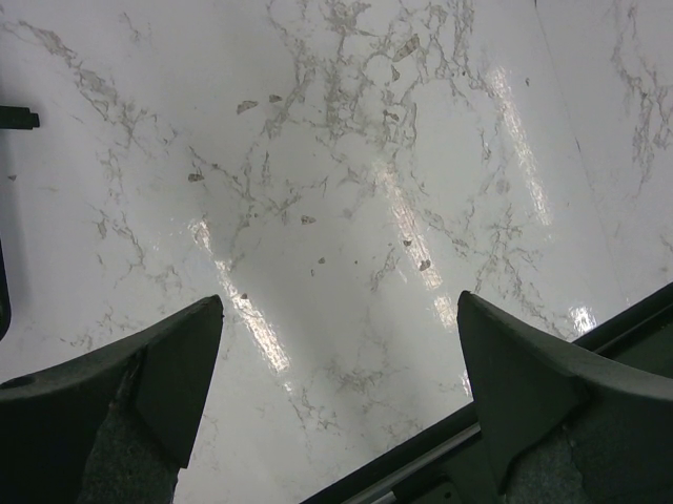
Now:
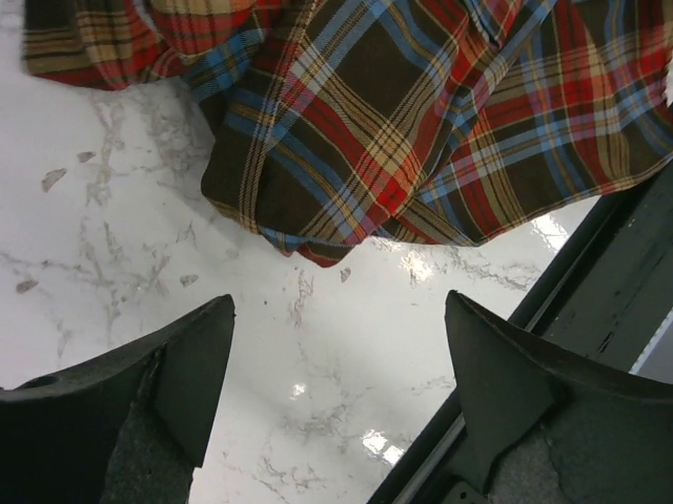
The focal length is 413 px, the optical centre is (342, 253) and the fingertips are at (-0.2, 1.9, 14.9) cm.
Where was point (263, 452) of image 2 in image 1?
[305, 382]
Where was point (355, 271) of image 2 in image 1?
[434, 266]
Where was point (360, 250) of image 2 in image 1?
[443, 250]
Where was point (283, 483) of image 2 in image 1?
[309, 415]
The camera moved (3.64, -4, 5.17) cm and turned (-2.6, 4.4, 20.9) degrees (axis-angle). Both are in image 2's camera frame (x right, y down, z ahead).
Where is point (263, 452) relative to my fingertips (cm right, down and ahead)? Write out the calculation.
Match in image 1: (305, 382)
Lens distortion: small
Without the rotation = (305, 382) rotated by (2.6, -4.4, -20.9) degrees = (319, 373)
Shift in y = 373 − 452 = -79 px
Pixels from centre = 373 − 253 = 120 px
Depth = (focal length × move down − pixels from centre × move ahead) ÷ shift = (413 × (-4) − 120 × 5.17) ÷ (-79) = (-1652 − 620.4) ÷ (-79) = -2272.4 ÷ (-79) = 28.8 cm
Right of the camera = (x − centre x) × depth ÷ focal length = (263 − 342) × 28.8 ÷ 413 = -5.5 cm
Down from the camera = (y − centre y) × depth ÷ focal length = (452 − 253) × 28.8 ÷ 413 = 13.9 cm
Offset = (right, down, depth) − fingertips = (-5.5, 13.9, 28.8) − (-0.2, 1.9, 14.9) = (-5.3, 12.0, 13.9) cm
If I closed now, would that point be between the fingertips? no
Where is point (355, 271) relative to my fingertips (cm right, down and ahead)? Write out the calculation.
Match in image 1: (434, 266)
Lens distortion: small
Without the rotation = (434, 266) rotated by (2.6, -4.4, -20.9) degrees = (397, 220)
Shift in y = 220 − 271 = -51 px
Pixels from centre = 220 − 253 = -33 px
Depth = (focal length × move down − pixels from centre × move ahead) ÷ shift = (413 × (-4) − (-33) × 5.17) ÷ (-51) = (-1652 − (-170.61)) ÷ (-51) = -1481.39 ÷ (-51) = 29.0 cm
Right of the camera = (x − centre x) × depth ÷ focal length = (355 − 342) × 29.0 ÷ 413 = 0.9 cm
Down from the camera = (y − centre y) × depth ÷ focal length = (271 − 253) × 29.0 ÷ 413 = 1.3 cm
Offset = (right, down, depth) − fingertips = (0.9, 1.3, 29.0) − (-0.2, 1.9, 14.9) = (1.1, -0.6, 14.1) cm
If I closed now, would that point be between the fingertips? no
